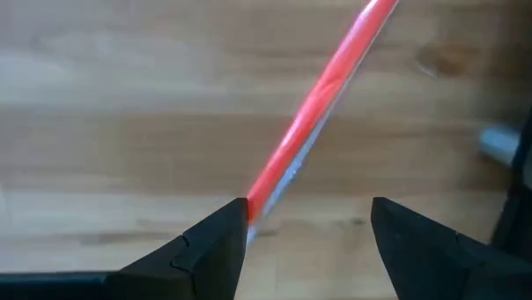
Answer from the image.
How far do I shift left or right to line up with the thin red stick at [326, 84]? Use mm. right: 4
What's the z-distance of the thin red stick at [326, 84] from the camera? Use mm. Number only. 107
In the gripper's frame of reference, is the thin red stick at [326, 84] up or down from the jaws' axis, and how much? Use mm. up: 44
